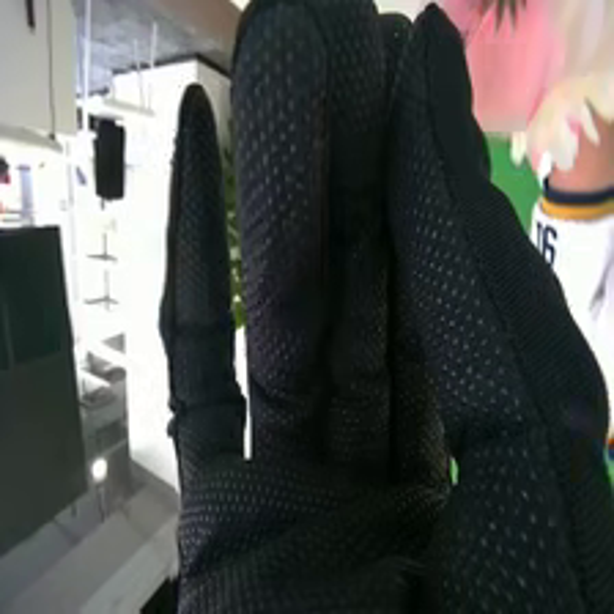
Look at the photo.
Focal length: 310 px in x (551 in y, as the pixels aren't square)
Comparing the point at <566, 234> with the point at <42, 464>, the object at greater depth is the point at <42, 464>.
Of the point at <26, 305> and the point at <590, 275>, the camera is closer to the point at <590, 275>.
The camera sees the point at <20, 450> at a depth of 62 cm.
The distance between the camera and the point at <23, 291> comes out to 62 cm.
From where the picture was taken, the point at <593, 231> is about 51 cm away.
